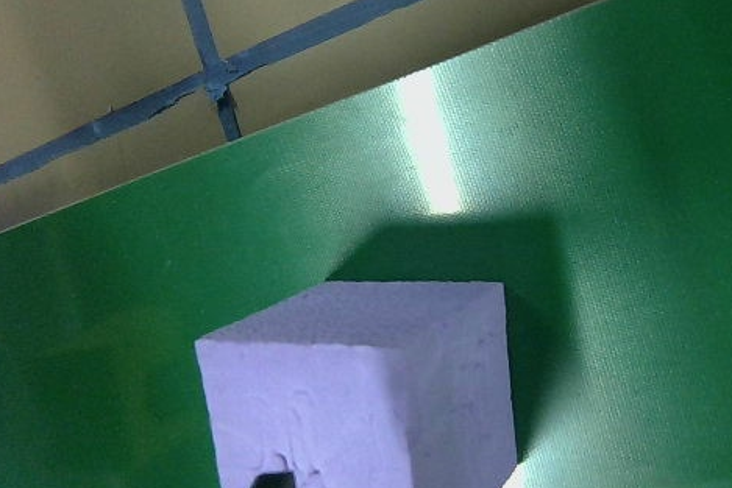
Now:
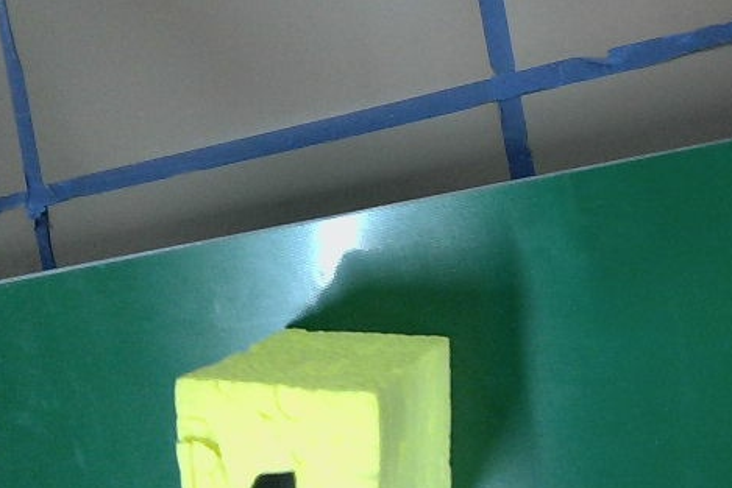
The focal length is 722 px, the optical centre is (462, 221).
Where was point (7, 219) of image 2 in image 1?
[186, 106]
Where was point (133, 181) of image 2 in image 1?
[324, 36]
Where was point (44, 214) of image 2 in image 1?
[226, 93]
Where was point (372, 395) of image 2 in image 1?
moved
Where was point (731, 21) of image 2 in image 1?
out of view
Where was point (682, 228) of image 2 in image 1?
out of view
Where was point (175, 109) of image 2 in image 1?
out of view
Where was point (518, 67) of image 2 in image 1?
out of view
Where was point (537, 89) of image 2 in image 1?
out of view
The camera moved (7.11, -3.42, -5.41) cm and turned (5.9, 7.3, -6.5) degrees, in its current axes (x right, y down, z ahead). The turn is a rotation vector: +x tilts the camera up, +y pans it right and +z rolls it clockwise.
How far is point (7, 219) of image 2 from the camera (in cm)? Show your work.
Same point in image 1: (186, 106)
Lens distortion: small
Without the rotation = (186, 106) rotated by (-5.9, -7.3, 6.5) degrees = (91, 140)
Parallax in x = 91 - 7 = 84 px
Pixels from centre = 91 - 462 = -371 px
Depth = (focal length * move right - pixels from centre * move ahead) / parallax = (722 * 7.11 - (-371) * (-5.41)) / 84 = (5133.42 - 2007.11) / 84 = 3126.31 / 84 = 37.2 cm
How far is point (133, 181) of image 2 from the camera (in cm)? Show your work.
Same point in image 1: (324, 36)
Lens distortion: small
Without the rotation = (324, 36) rotated by (-5.9, -7.3, 6.5) degrees = (248, 89)
Parallax in x = 248 - 133 = 115 px
Pixels from centre = 248 - 462 = -214 px
Depth = (focal length * move right - pixels from centre * move ahead) / parallax = (722 * 7.11 - (-214) * (-5.41)) / 115 = (5133.42 - 1157.74) / 115 = 3975.68 / 115 = 34.6 cm
